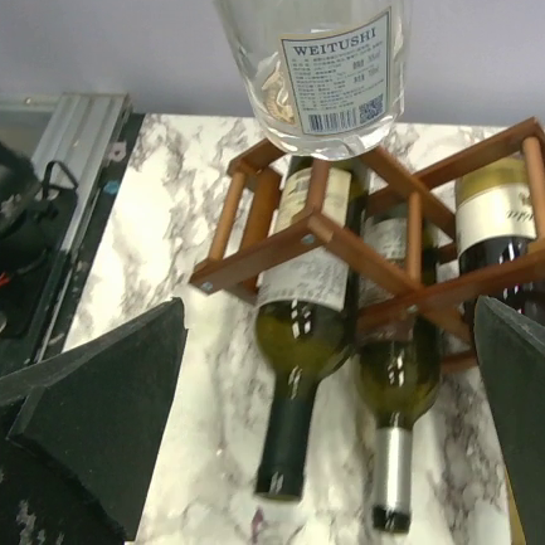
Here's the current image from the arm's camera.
Say whether the arm needs to shift left or right to align with the white label located at (311,277). Answer: left
Is the tool tip left of the wine rack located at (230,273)? Answer: No
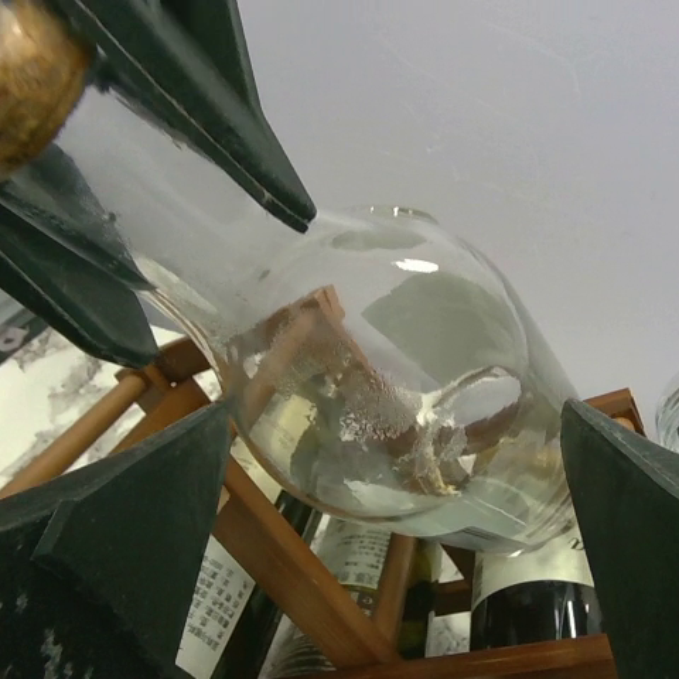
Say whether the arm needs to shift left or right to align with the wine rack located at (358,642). Answer: left
Is the tool tip left of the dark bottle located at (534,594)? Answer: Yes
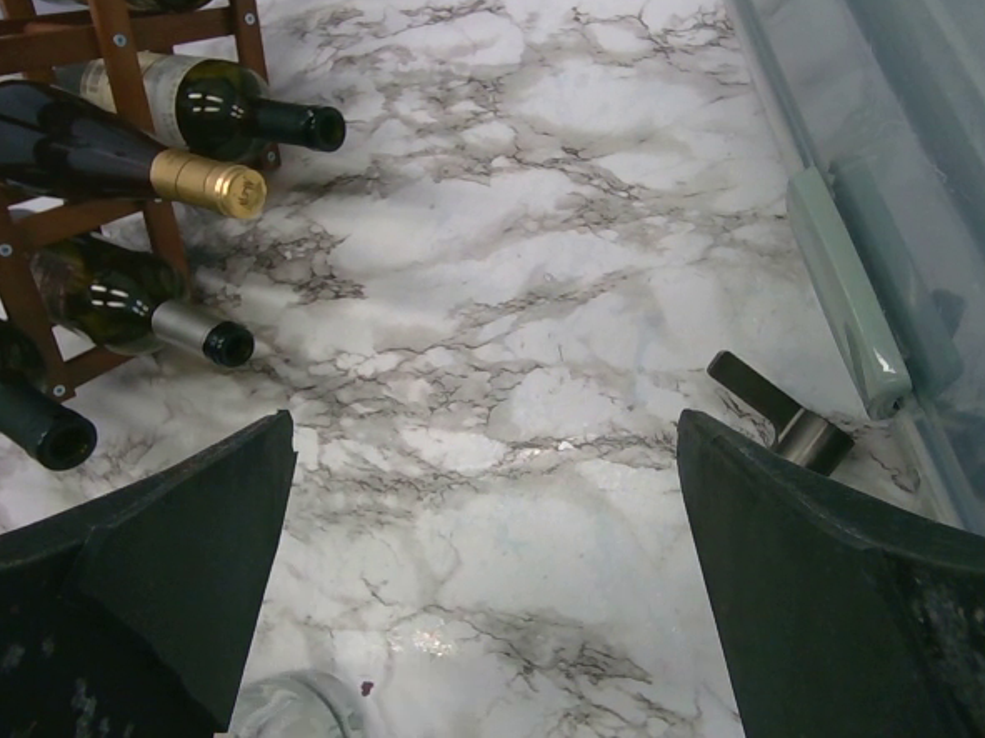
Say whether the arm needs to shift left or right to align with the black cap located at (230,342). Answer: left
Is the tool tip left of the labelled bottle located at (212,105)? Answer: No
